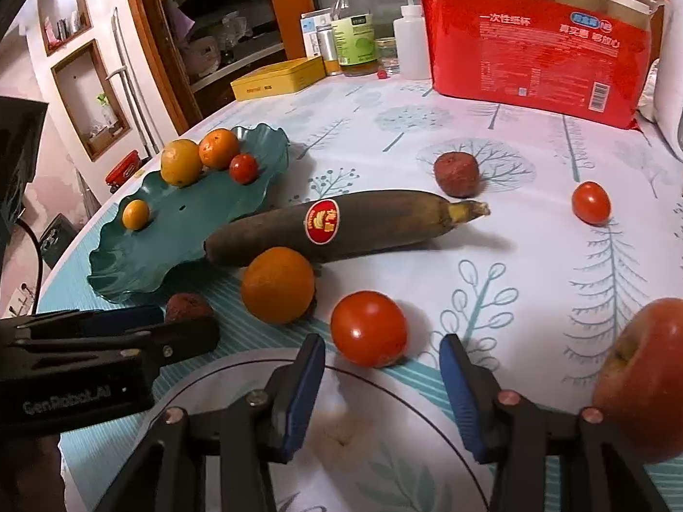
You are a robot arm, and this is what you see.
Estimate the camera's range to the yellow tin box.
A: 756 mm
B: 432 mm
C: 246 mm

B

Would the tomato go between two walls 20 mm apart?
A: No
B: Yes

A

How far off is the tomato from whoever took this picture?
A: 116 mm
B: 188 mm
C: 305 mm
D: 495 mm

A

